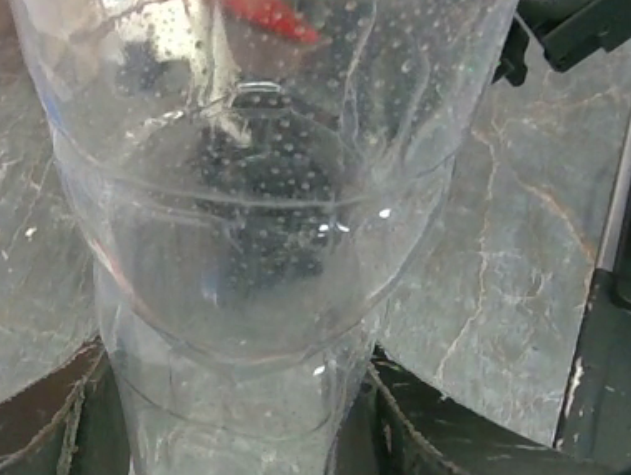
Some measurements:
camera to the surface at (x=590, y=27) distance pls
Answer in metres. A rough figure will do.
Maybe 0.26 metres.
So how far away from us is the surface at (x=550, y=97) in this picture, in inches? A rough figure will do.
It's roughly 23 inches from the lens.
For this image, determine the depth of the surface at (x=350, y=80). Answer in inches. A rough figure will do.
The surface at (x=350, y=80) sits about 3 inches away.
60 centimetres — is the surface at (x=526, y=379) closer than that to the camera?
Yes
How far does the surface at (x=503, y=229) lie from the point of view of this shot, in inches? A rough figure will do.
I'd say 19 inches.
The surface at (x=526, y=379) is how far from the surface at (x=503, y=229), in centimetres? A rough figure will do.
My estimate is 12 centimetres.
